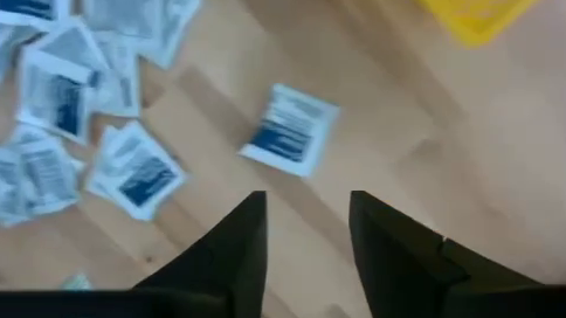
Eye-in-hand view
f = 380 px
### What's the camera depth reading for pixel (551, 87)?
Close to 224 mm.

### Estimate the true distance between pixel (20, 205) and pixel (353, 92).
Best guess: 234 mm.

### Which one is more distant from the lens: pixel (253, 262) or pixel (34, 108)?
pixel (34, 108)

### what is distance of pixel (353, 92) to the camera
Roughly 230 mm from the viewpoint.

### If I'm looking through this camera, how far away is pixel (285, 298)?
Around 276 mm.

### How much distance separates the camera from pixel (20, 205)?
It's about 256 mm away.

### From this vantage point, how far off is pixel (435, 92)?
228 mm.

